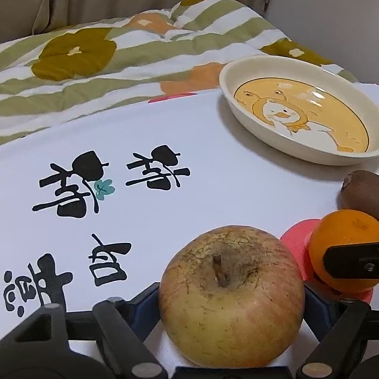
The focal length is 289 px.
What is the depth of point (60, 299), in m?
0.15
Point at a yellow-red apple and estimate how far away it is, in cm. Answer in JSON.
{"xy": [232, 296], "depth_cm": 11.0}
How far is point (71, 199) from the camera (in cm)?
19.7
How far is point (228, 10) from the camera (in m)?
0.86
